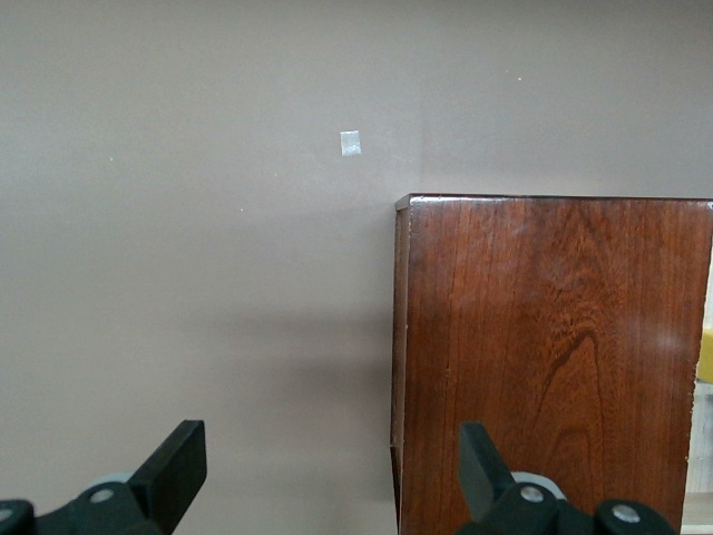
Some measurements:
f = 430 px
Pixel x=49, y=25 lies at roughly 54.3 centimeters from the camera.
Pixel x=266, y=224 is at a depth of 57.2 centimeters.
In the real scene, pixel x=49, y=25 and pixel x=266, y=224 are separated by 36.8 centimeters, point to point.
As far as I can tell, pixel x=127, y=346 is 59.4 centimeters from the camera.
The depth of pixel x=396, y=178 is 56.3 centimeters.
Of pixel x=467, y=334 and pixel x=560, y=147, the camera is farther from pixel x=560, y=147.
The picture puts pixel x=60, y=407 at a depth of 60.5 centimeters.
